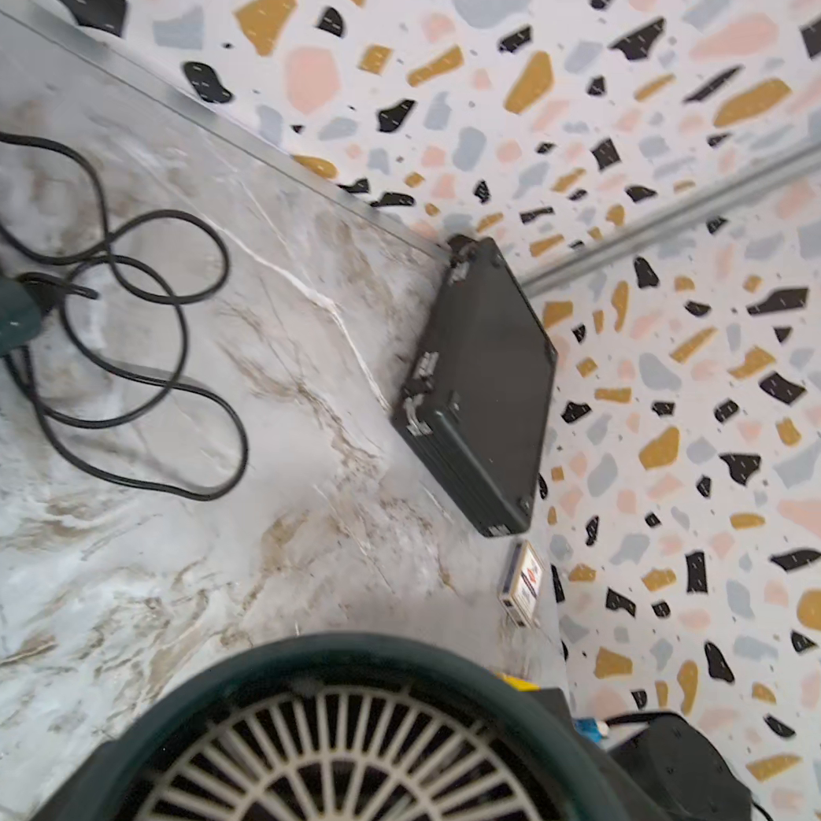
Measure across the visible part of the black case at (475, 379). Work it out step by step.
Real size ≈ 31.0 cm
Edge pixels: (456, 503), (497, 245)
Size in pixels = √((497 − 456)² + (503 − 245)²) = 261 px
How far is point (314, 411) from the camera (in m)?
0.478
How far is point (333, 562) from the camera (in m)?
0.465
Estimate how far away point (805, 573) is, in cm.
63.3
